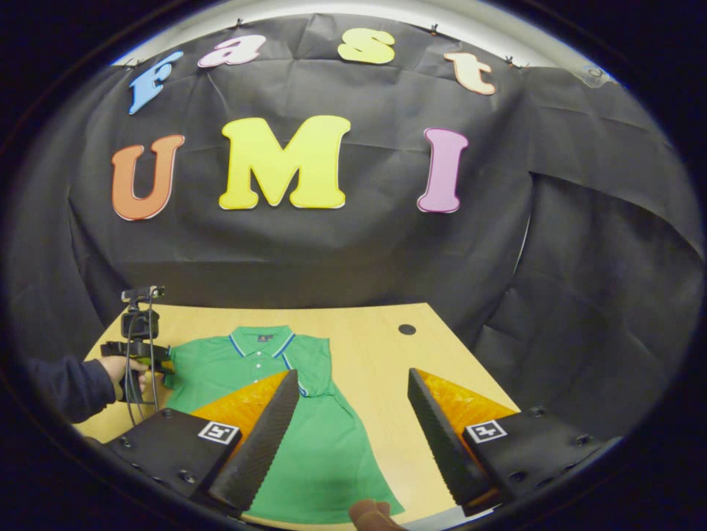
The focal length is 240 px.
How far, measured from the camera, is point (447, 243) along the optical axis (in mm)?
717

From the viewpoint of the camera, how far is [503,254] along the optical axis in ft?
2.436

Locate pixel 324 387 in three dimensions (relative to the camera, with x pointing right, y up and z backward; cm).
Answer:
(-5.6, -27.2, -40.8)

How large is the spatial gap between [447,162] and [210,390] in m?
0.894

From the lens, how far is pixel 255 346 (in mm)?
515

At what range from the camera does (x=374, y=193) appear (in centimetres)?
62.8

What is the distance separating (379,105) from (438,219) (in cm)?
44.4

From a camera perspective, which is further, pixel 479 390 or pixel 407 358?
pixel 407 358

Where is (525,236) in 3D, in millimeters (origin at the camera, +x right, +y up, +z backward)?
(657, 132, -725)

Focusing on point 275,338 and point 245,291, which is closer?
point 275,338

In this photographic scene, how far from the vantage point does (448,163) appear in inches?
24.44

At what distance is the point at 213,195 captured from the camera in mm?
541

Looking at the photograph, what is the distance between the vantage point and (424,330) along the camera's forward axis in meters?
0.644

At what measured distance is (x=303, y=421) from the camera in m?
0.321

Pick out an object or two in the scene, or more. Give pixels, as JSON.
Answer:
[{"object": "dark sleeve", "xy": [62, 387]}]

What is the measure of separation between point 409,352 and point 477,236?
1.602 feet

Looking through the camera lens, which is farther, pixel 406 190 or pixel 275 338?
pixel 406 190

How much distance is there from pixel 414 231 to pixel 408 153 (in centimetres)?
26.4
